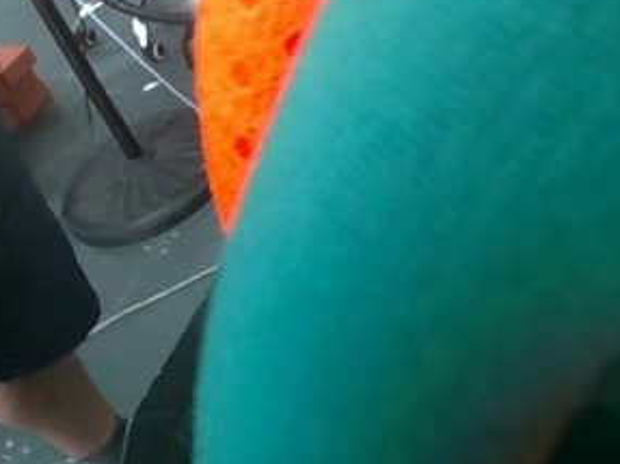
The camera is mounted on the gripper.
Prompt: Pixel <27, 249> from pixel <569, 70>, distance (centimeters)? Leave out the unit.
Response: 76

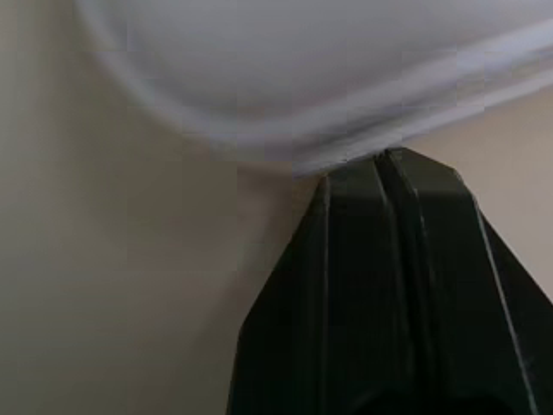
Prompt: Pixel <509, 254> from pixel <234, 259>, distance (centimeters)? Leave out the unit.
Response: 4

